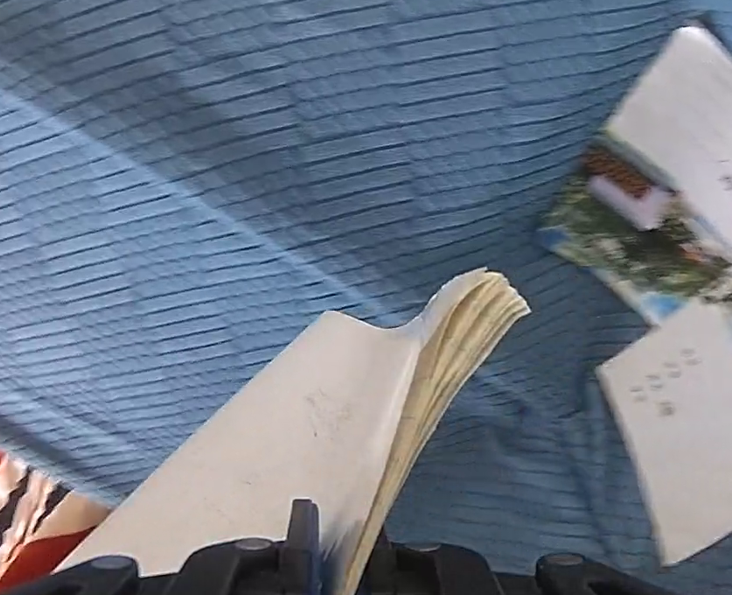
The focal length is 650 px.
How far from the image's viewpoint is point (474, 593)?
76 millimetres

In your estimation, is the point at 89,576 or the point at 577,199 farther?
the point at 577,199

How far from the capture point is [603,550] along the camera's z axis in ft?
1.314

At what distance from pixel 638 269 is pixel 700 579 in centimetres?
21.8

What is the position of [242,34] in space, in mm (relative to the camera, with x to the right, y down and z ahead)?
(-57, -127, 286)

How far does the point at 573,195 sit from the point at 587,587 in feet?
1.218

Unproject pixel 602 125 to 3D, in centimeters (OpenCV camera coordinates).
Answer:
(15.3, -11.4, 38.6)

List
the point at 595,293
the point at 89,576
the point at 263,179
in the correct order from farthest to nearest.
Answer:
1. the point at 595,293
2. the point at 263,179
3. the point at 89,576

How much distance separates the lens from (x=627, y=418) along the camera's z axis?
0.432 meters

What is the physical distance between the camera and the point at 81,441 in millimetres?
467

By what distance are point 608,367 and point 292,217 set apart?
0.260 m

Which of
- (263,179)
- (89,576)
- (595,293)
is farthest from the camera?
(595,293)

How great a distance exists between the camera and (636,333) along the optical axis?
0.450 metres

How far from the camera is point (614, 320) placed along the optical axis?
0.455m

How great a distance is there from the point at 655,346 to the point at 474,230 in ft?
0.542

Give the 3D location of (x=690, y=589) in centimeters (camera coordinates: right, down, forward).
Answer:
(20.7, 17.6, 33.4)

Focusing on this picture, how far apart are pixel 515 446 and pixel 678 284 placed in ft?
0.580

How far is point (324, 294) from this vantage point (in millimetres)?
419

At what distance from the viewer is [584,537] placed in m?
0.418

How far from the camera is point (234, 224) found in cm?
37.5

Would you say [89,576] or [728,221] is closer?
[89,576]

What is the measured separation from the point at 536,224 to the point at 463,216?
0.196 feet
